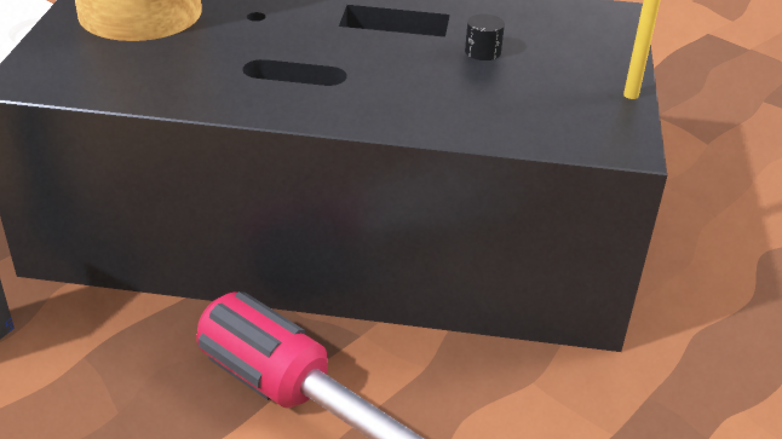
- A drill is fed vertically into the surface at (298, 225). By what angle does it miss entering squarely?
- 90°
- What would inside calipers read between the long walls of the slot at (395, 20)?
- 1.7 centimeters
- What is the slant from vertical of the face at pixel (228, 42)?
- 90°
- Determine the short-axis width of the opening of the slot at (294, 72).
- 1.2 centimeters
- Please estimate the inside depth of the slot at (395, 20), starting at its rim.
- 0.9 centimeters
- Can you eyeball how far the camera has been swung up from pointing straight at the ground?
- 51°
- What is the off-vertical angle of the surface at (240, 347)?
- 38°
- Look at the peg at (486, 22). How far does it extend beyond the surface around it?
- 1.1 centimeters
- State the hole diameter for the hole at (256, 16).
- 0.7 centimeters
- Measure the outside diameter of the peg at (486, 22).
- 1.2 centimeters
